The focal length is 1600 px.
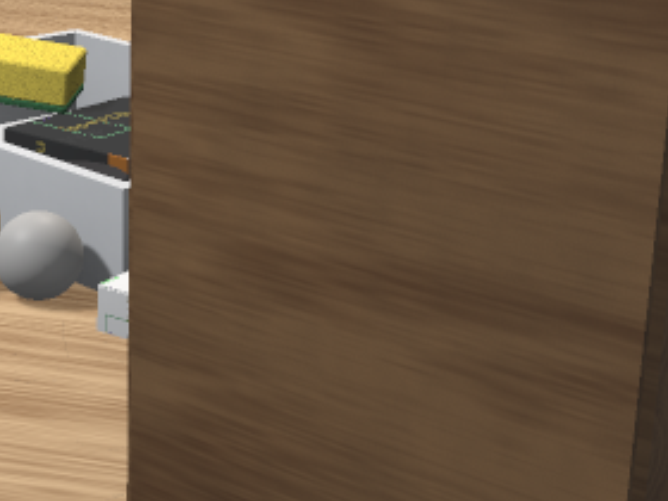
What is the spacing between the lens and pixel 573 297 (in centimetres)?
55.5

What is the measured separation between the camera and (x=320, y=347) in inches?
24.69

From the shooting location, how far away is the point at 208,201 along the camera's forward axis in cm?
64.3

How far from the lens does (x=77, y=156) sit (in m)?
1.200

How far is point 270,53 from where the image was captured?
606mm

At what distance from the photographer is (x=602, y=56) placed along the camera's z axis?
52.6cm

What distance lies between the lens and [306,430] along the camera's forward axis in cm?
64.2

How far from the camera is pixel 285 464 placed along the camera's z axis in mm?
653
